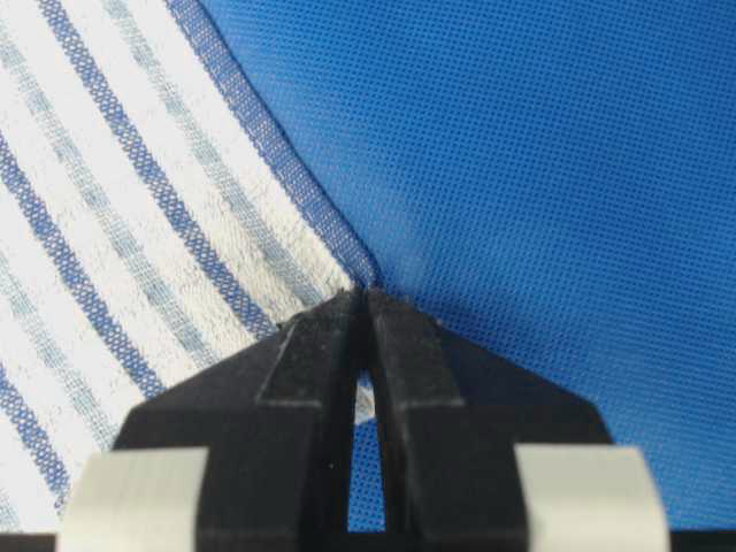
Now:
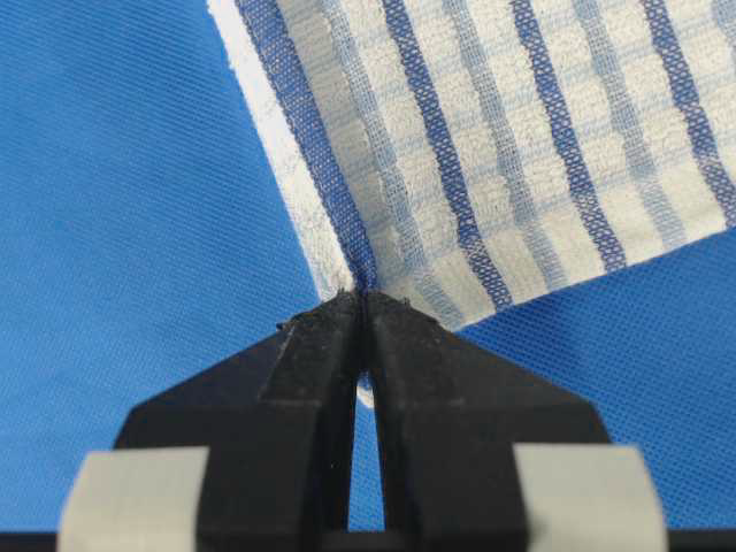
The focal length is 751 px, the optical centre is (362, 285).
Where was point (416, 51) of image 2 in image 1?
out of view
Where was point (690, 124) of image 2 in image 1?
out of view
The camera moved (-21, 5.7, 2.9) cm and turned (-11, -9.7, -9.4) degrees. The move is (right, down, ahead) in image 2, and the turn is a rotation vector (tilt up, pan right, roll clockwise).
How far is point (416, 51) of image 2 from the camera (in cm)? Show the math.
Same point in image 1: out of view, so can't triangulate
Depth ≈ 16.3 cm
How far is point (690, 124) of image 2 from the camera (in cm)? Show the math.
Same point in image 1: out of view, so can't triangulate
Depth ≈ 16.1 cm
